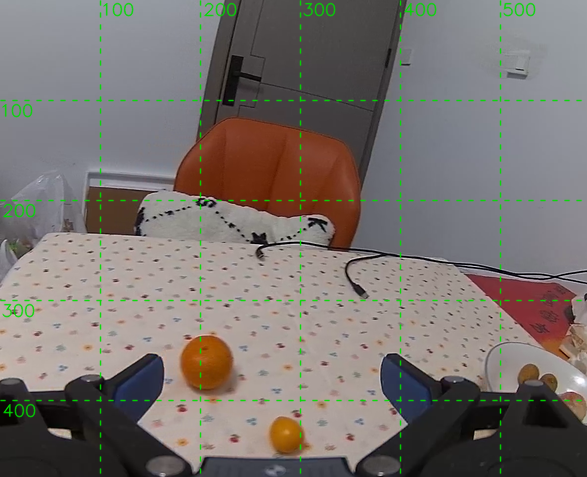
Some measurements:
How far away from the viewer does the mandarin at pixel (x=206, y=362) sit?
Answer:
It's about 0.257 m away.
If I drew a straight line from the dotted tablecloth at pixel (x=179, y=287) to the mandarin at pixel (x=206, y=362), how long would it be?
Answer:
About 0.163 m apart.
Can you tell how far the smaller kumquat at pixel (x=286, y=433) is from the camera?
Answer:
About 0.225 m.
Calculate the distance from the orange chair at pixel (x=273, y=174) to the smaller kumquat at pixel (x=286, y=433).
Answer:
0.824 m or so.
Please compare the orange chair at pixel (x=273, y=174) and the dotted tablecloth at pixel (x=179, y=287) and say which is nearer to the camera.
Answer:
The dotted tablecloth is nearer the lens.
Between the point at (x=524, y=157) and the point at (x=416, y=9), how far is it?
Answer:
1.055 m or so.
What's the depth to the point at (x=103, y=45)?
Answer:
Roughly 1.313 m from the viewpoint.
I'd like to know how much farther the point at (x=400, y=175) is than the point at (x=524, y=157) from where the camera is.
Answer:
0.650 m, approximately.
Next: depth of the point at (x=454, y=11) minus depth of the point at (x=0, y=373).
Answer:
1.084 m more distance.
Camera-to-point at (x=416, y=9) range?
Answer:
I'd estimate 1.544 m.
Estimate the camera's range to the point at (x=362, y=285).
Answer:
Somewhere near 0.516 m.
